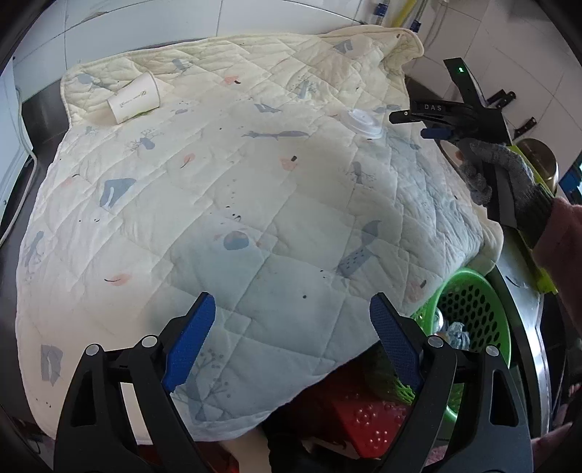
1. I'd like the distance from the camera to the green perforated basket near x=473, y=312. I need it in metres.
0.331 m
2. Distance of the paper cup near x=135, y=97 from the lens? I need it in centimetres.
23.1 cm
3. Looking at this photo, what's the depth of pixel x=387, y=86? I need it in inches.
16.8 in
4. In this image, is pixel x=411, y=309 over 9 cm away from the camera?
Yes
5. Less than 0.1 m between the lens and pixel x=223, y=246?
No
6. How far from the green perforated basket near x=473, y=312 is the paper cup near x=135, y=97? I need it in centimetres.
72.5 cm
